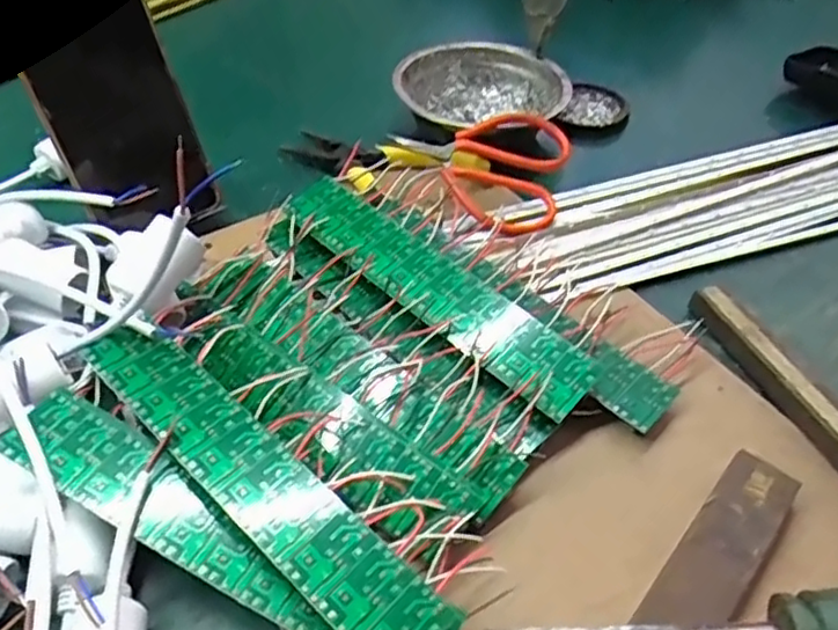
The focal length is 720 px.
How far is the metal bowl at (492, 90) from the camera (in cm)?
54.7
